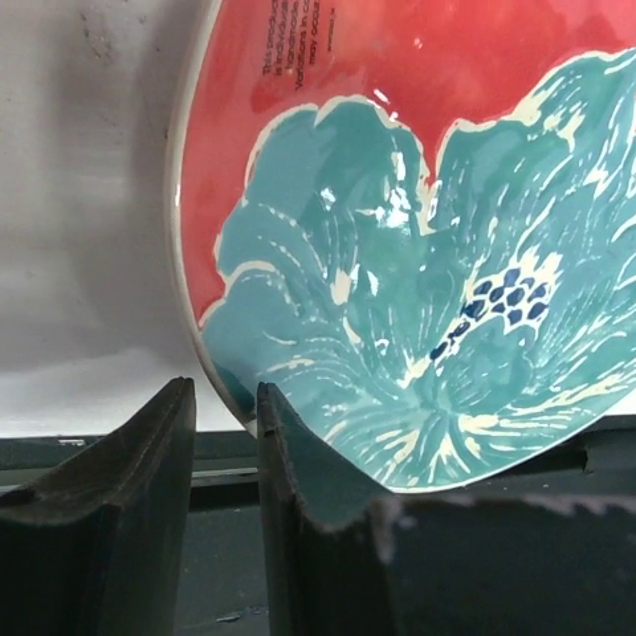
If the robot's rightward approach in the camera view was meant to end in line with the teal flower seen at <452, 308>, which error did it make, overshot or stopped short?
Stopped short.
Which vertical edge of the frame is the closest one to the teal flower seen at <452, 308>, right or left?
Right.
